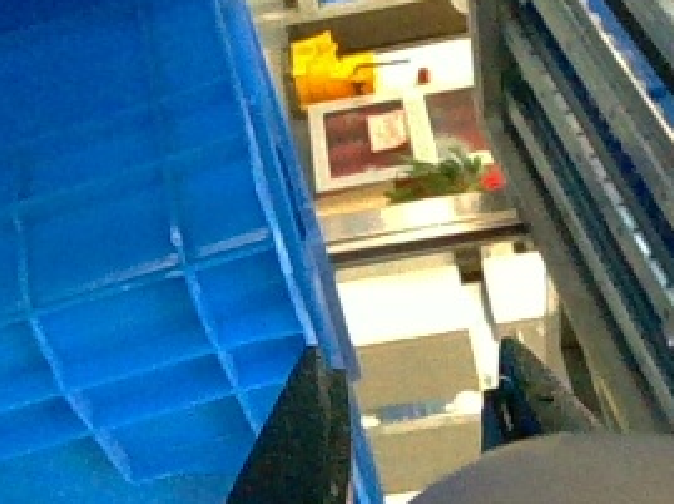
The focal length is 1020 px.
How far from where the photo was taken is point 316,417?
0.309 feet

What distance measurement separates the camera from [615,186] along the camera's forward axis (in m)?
1.15

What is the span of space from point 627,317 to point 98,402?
0.96m

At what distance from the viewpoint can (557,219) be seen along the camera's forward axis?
4.493 feet

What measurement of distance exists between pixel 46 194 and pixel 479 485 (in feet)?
0.84

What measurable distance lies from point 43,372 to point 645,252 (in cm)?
89.4

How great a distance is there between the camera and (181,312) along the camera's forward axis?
30.2 centimetres

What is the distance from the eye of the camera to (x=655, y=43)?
3.133 feet

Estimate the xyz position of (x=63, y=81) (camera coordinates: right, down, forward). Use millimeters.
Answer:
(-95, -60, 346)

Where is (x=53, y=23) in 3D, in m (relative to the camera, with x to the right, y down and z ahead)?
(-0.106, -0.085, 0.367)

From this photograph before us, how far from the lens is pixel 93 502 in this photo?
1.233 feet

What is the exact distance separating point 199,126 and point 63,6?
9.3 centimetres

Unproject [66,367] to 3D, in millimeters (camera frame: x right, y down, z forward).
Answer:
(-81, 34, 306)

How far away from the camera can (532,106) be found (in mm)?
1395

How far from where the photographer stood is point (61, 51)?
357 mm

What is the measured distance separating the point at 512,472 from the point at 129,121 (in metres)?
0.27

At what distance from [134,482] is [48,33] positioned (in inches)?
6.50

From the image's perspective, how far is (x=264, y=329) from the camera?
1.026ft
